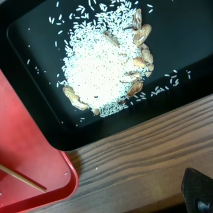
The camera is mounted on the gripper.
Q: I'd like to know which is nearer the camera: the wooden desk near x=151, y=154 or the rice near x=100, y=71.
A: Of the wooden desk near x=151, y=154 and the rice near x=100, y=71, the one in front from the camera's view is the rice.
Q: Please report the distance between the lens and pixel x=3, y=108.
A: Along the camera's viewing axis, pixel x=3, y=108 is 0.271 meters out.
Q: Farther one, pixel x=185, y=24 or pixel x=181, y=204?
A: Of pixel x=185, y=24 and pixel x=181, y=204, the one with the larger depth is pixel x=181, y=204.
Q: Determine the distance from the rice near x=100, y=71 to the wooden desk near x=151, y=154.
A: The straight-line distance between the rice near x=100, y=71 and the wooden desk near x=151, y=154 is 0.146 meters.
